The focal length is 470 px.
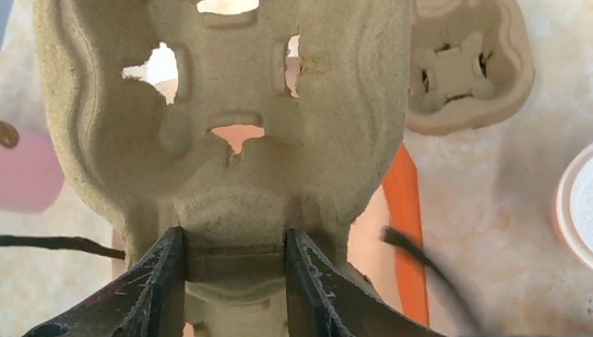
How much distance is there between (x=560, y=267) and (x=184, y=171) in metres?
0.346

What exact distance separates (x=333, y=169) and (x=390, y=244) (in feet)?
0.794

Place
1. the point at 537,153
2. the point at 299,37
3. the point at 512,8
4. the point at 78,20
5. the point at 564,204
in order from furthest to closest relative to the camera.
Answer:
the point at 537,153 > the point at 512,8 > the point at 564,204 > the point at 299,37 > the point at 78,20

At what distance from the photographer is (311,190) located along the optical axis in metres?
0.146

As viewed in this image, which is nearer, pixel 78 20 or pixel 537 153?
pixel 78 20

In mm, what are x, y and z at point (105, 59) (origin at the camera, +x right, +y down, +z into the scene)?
(-56, -32, 133)

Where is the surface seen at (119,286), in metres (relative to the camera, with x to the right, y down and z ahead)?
(-0.036, 0.024, 0.092)

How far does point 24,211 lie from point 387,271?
0.454m

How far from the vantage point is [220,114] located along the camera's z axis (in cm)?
15.9

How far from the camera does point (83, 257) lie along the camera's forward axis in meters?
0.540

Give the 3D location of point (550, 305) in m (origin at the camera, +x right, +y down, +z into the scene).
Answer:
(0.196, 0.107, 0.384)

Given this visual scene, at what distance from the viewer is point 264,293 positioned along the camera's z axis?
0.485 ft

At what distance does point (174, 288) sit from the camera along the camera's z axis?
0.305 ft

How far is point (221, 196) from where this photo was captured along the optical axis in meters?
0.141

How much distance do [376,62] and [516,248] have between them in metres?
0.320

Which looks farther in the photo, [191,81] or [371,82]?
[191,81]

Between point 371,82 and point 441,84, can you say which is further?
point 441,84

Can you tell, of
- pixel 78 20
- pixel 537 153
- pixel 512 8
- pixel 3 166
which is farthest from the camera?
pixel 3 166

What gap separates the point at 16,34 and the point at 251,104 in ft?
2.121

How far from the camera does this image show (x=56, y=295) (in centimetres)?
54.5

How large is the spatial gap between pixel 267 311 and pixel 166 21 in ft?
0.340

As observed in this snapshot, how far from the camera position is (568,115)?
40.3 cm

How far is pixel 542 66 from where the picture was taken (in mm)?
416
